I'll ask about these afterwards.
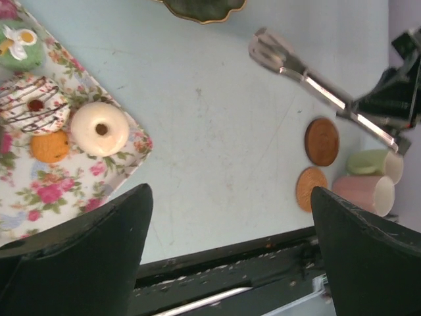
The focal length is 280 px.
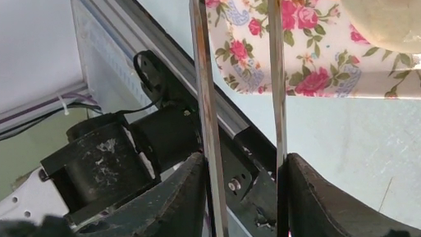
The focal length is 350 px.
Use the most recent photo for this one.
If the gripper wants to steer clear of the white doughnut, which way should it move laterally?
left
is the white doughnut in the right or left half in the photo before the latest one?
left
